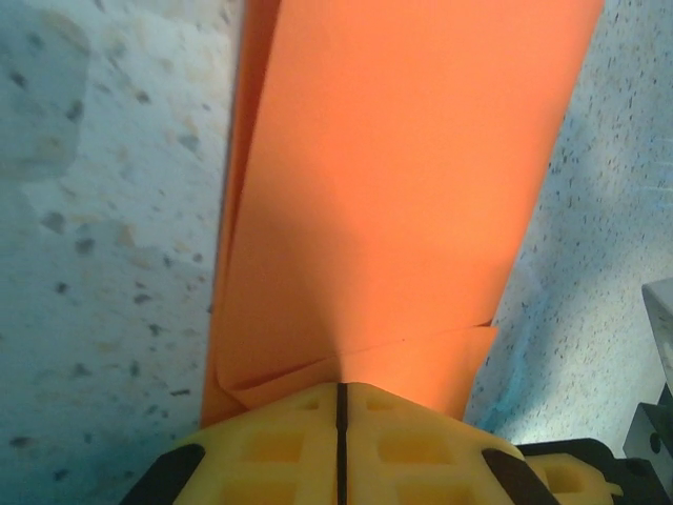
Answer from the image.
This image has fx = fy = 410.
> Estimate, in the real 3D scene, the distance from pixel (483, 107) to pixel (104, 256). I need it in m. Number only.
0.088
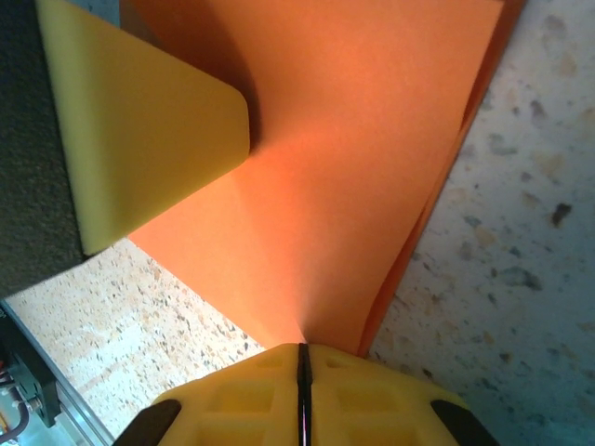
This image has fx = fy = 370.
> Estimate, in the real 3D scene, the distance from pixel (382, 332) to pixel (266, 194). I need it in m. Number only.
0.040
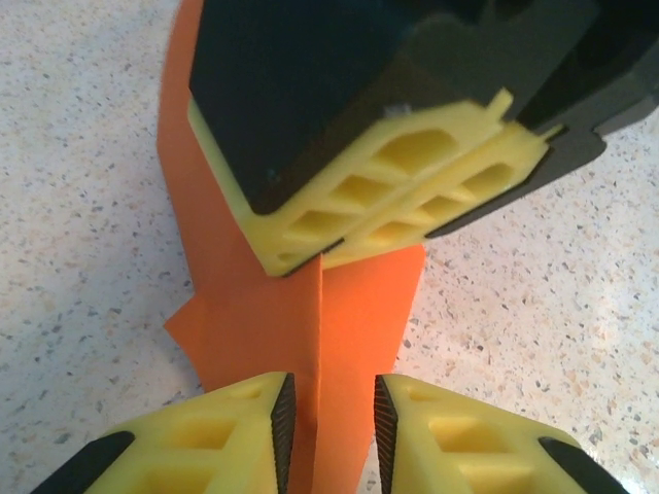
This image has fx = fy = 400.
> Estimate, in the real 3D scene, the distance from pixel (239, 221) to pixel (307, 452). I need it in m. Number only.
0.073
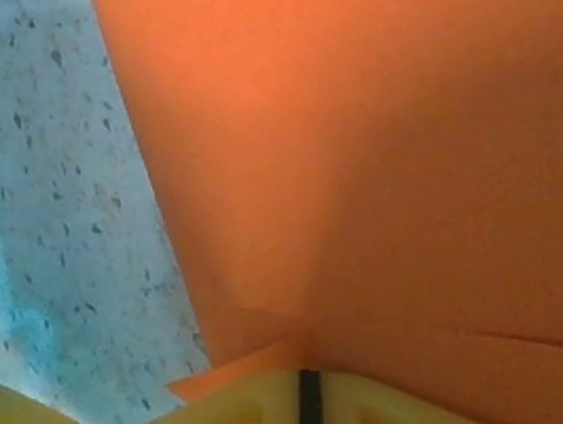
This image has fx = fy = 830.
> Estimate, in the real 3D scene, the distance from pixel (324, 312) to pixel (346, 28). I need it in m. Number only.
0.032
